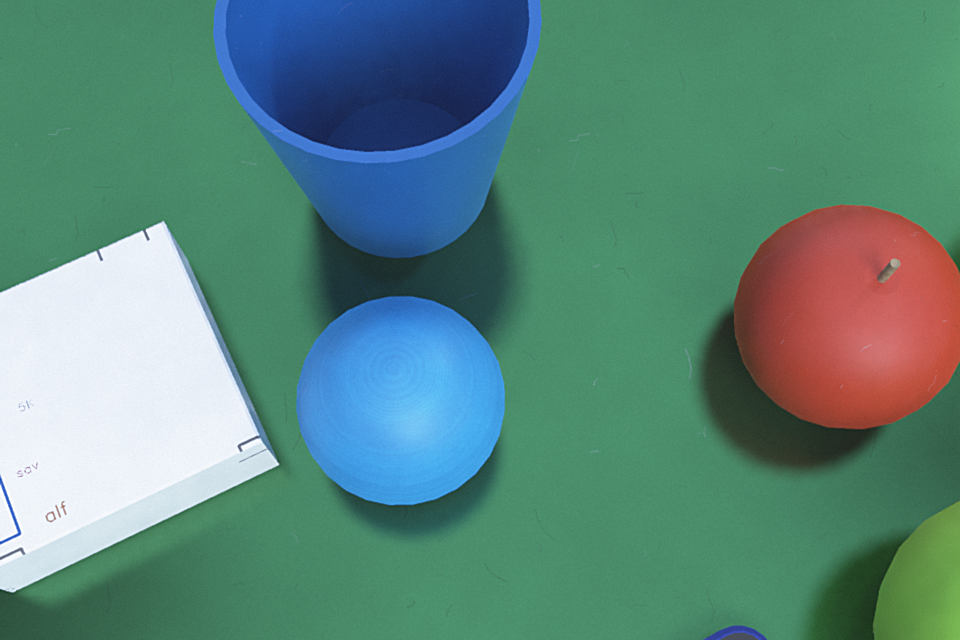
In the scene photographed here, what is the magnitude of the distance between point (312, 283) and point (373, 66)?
0.231ft

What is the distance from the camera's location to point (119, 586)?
1.065 feet

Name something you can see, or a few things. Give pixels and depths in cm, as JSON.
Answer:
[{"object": "cup", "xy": [383, 104], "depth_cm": 37.3}]

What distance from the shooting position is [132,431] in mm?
310

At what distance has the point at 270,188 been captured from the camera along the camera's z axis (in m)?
0.367

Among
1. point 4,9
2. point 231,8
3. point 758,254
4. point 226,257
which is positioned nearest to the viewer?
point 231,8

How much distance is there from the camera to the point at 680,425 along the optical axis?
1.116 feet

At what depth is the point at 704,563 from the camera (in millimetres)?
327

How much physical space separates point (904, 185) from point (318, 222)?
18.8cm

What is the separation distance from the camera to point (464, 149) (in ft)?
0.926

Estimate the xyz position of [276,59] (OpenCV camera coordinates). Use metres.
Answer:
(-0.057, -0.073, 0.322)

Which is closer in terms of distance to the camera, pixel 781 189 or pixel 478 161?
pixel 478 161

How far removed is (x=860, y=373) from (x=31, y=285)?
0.747 ft

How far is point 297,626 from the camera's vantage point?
32.1 cm

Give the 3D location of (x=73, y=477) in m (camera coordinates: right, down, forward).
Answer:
(-0.108, 0.042, 0.305)

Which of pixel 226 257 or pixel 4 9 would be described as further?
pixel 4 9

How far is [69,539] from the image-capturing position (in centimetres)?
30.6

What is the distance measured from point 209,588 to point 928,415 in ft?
0.709
